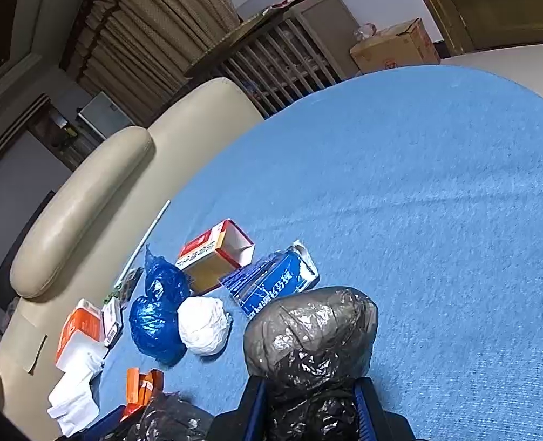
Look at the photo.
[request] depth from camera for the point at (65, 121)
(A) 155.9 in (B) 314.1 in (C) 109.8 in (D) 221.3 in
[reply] (A) 155.9 in
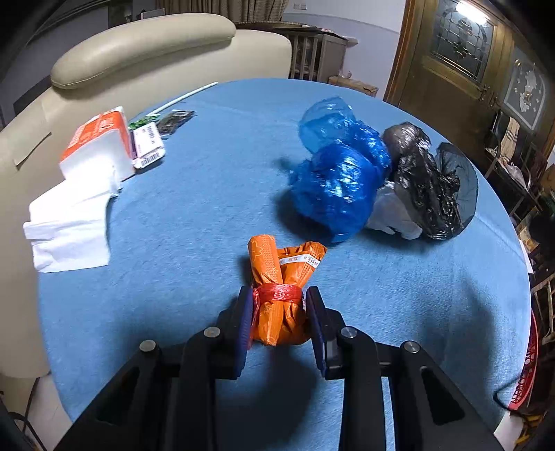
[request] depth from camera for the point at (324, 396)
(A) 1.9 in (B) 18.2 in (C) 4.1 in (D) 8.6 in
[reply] (C) 4.1 in
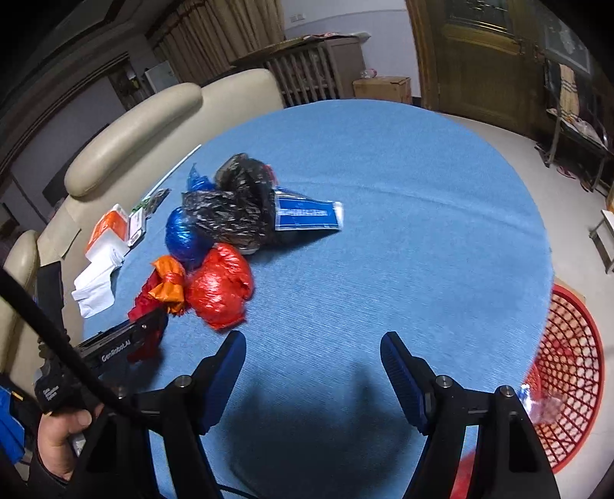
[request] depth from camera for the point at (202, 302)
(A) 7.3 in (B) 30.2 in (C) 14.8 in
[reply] (A) 7.3 in
